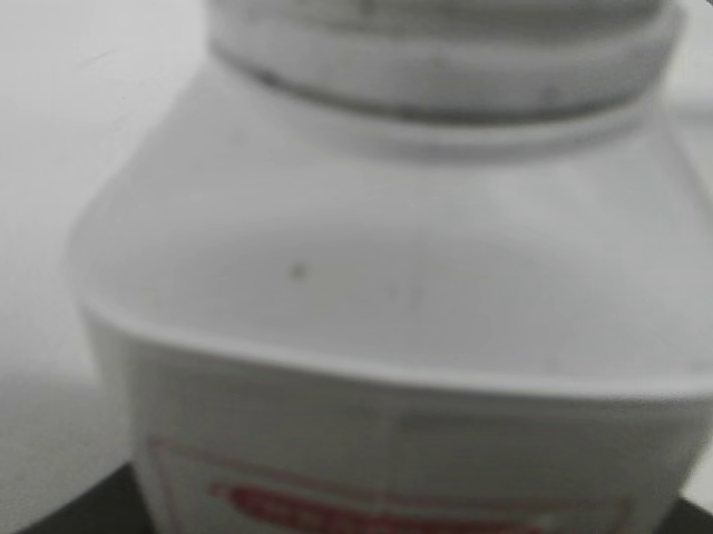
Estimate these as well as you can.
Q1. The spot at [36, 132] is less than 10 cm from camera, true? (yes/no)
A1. no

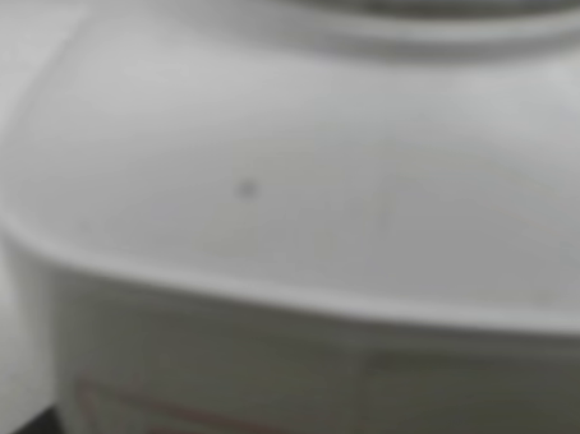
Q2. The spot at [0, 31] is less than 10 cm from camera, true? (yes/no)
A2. no

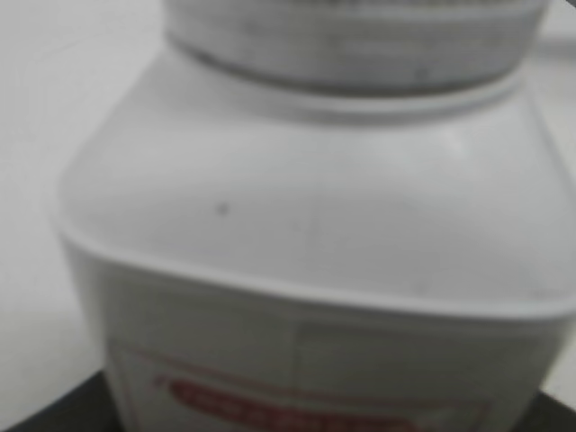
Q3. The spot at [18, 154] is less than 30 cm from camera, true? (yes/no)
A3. yes

